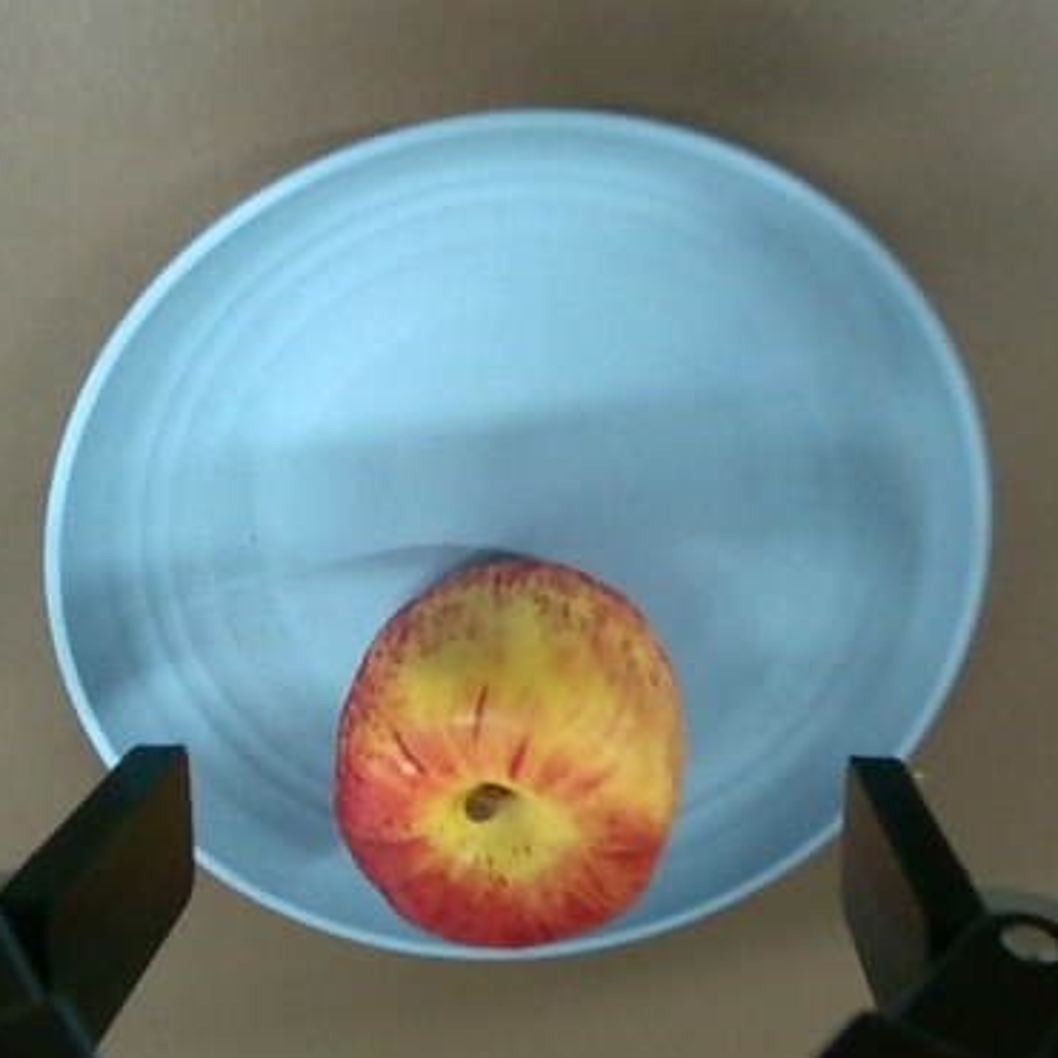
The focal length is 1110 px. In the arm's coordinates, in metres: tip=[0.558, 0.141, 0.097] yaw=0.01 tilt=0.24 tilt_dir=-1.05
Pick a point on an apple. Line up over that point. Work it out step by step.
Apple: at (507, 776)
Where the gripper would land: (504, 664)
Gap right in the image ~ 0.000 m
Gap up in the image ~ -0.019 m
Image right, in the arm's axes = (cos(yaw), sin(yaw)) = (cos(0.01), sin(0.01)) = (1.000, 0.010)
Image up, in the arm's axes = (-sin(yaw), cos(yaw)) = (-0.010, 1.000)
Move = gap right * image right + gap up * image up = 0.000 * (1.000, 0.010) + (-0.019) * (-0.010, 1.000) = (0.000, -0.019) m
Goal = tip + move = (0.558, 0.141) + (0.000, -0.019) = (0.558, 0.122) m
Length of the move = sqrt(0.000**2 + (-0.019)**2) = 0.019 m
Lined up to begin with (within 0.02 m)? 0.019 < 0.02, so yes
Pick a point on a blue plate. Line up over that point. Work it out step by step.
Blue plate: at (596, 344)
Where the gripper would land: (504, 664)
Gap right in the image ~ 0.024 m
Gap up in the image ~ 0.049 m
Image right, in the arm's axes = (cos(yaw), sin(yaw)) = (cos(0.01), sin(0.01)) = (1.000, 0.010)
Image up, in the arm's axes = (-sin(yaw), cos(yaw)) = (-0.010, 1.000)
Move = gap right * image right + gap up * image up = 0.024 * (1.000, 0.010) + 0.049 * (-0.010, 1.000) = (0.024, 0.049) m
Goal = tip + move = (0.558, 0.141) + (0.024, 0.049) = (0.582, 0.190) m
Length of the move = sqrt(0.024**2 + 0.049**2) = 0.055 m
Lined up to begin with (within 0.02 m)? 0.055 >= 0.02, so no
